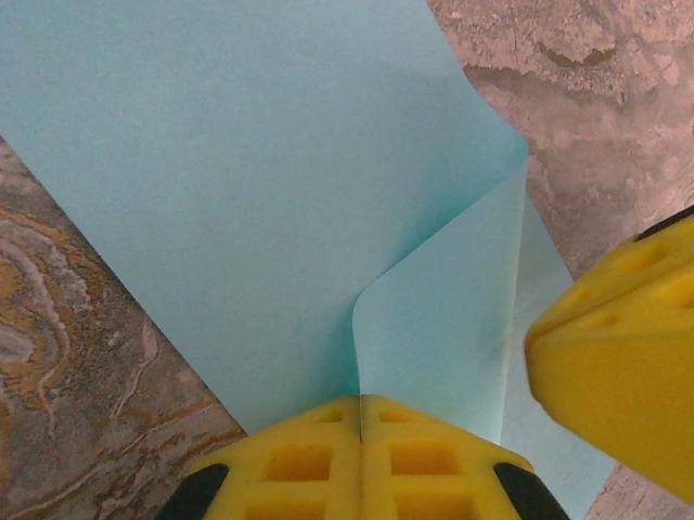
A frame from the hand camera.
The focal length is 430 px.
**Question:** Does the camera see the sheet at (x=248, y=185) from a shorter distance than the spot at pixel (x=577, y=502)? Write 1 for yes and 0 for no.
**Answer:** 1

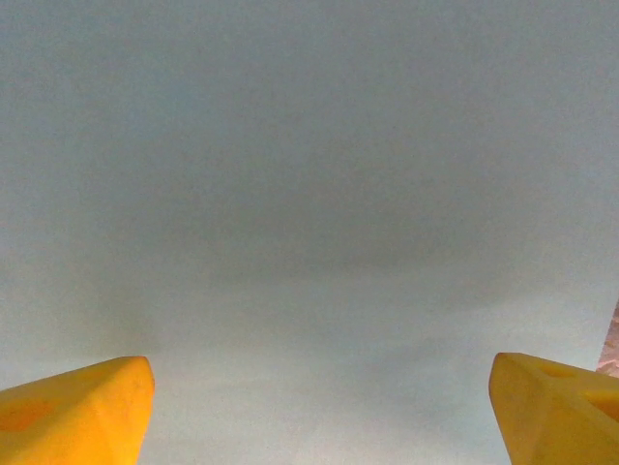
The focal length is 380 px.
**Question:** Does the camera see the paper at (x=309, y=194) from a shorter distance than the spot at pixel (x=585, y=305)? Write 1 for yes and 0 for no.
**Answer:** 1

